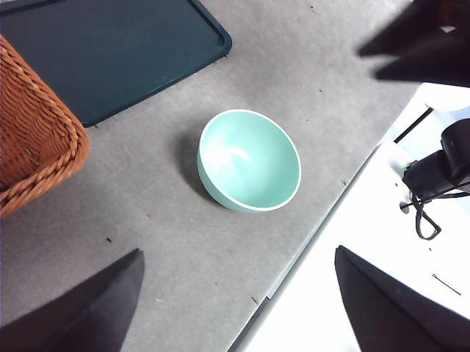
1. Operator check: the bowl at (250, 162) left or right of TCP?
right
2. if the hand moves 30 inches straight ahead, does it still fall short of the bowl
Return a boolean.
false
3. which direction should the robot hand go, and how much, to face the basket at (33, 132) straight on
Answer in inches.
7.2 to the left; 0.2 up
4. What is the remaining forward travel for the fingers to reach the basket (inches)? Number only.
7.3
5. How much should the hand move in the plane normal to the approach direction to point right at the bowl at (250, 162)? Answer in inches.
0.5 to the right; 2.3 down
